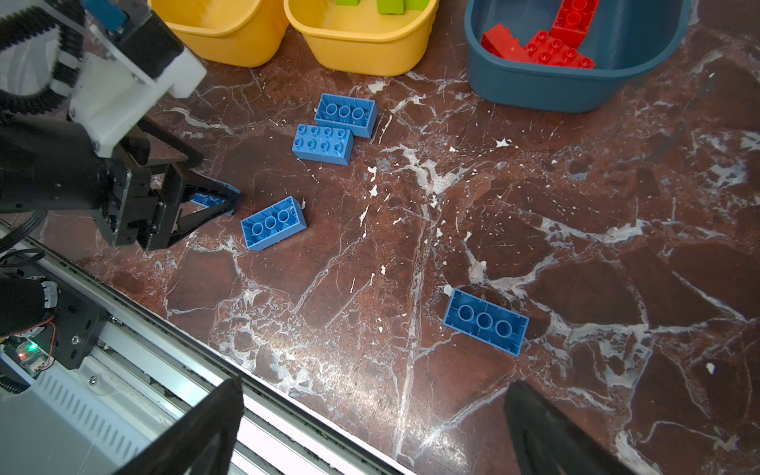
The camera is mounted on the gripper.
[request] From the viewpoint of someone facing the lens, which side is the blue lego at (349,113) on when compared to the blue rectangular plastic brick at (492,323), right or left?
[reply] right
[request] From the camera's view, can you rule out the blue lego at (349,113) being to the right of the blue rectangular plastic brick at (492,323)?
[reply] yes
